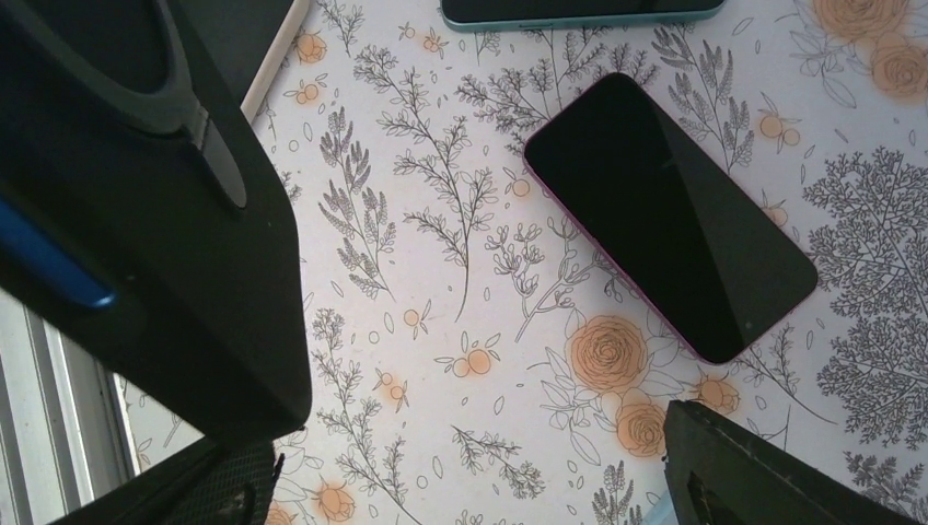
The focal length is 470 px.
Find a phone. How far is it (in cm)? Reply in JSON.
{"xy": [723, 273], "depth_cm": 22.6}
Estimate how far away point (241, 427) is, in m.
0.071
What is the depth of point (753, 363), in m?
0.230
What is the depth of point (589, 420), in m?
0.236
